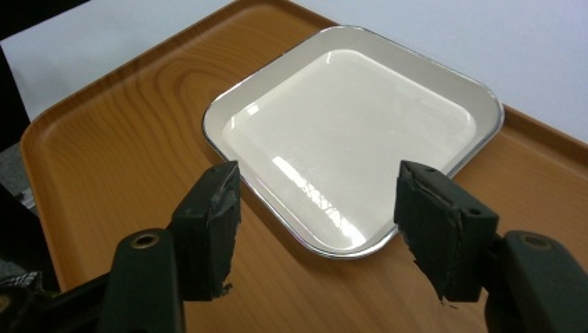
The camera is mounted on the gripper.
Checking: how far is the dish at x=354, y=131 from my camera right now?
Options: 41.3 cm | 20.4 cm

20.4 cm

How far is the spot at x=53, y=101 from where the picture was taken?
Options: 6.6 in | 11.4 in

11.4 in

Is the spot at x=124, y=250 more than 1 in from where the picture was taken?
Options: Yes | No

Yes

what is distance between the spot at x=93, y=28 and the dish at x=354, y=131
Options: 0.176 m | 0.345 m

0.345 m

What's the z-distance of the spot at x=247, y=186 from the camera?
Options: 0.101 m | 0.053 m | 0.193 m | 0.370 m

0.193 m

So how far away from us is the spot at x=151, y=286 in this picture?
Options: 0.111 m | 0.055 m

0.055 m

